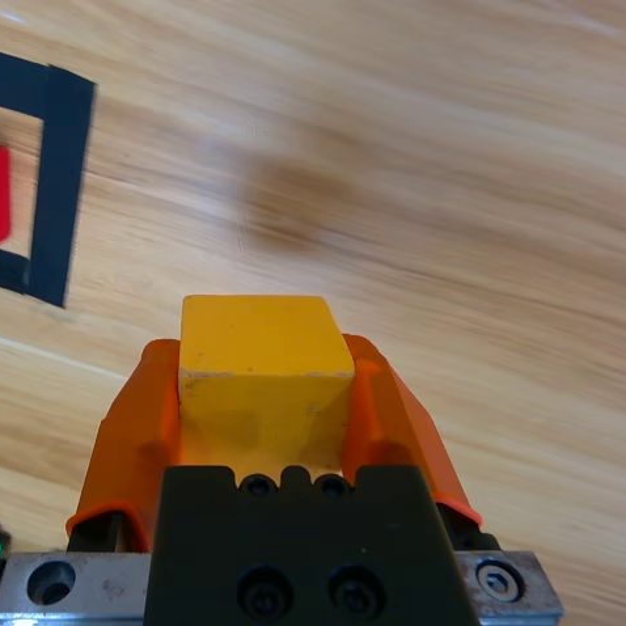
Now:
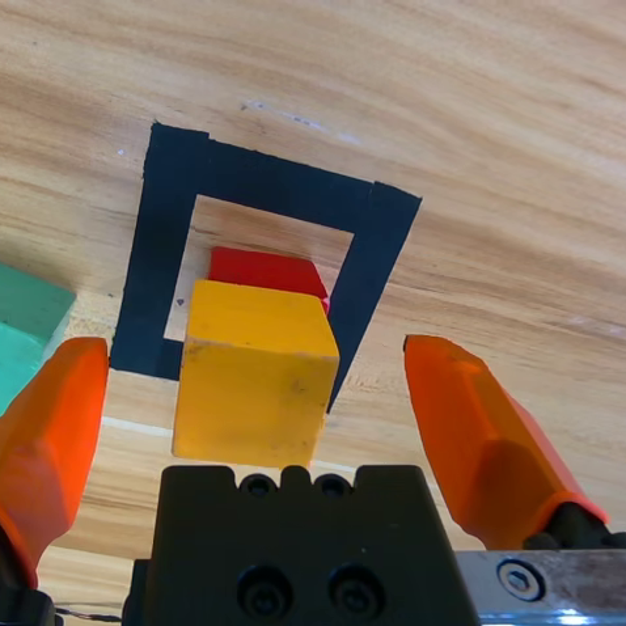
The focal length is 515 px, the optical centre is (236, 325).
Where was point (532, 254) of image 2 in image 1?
[220, 146]
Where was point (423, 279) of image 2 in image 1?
[118, 170]
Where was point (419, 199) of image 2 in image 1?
[95, 84]
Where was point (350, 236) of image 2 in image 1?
[39, 122]
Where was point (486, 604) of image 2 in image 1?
on the gripper
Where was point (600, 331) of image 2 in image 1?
[313, 237]
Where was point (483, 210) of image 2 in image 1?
[159, 96]
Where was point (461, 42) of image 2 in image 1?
out of view
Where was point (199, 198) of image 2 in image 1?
out of view
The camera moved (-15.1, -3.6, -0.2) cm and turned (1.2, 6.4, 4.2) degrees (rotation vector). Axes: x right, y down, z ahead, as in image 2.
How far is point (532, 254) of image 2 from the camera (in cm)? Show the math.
In image 1: (220, 146)
Lens distortion: small
Corrected for the turn = (220, 146) rotated by (-1.2, -6.4, -4.2) degrees = (150, 160)
Shift in x = 150 - 532 = -382 px
Pixels from centre = 150 - 236 = -86 px
Depth = (focal length * move right - pixels from centre * move ahead) / shift = (515 * (-15.1) - (-86) * (-0.2)) / (-382) = (-7776.5 - 17.2) / (-382) = -7793.7 / (-382) = 20.4 cm
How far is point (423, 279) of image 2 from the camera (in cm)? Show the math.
In image 1: (118, 170)
Lens distortion: small
Corrected for the turn = (118, 170) rotated by (-1.2, -6.4, -4.2) degrees = (45, 188)
Shift in x = 45 - 423 = -378 px
Pixels from centre = 45 - 236 = -191 px
Depth = (focal length * move right - pixels from centre * move ahead) / shift = (515 * (-15.1) - (-191) * (-0.2)) / (-378) = (-7776.5 - 38.2) / (-378) = -7814.7 / (-378) = 20.7 cm
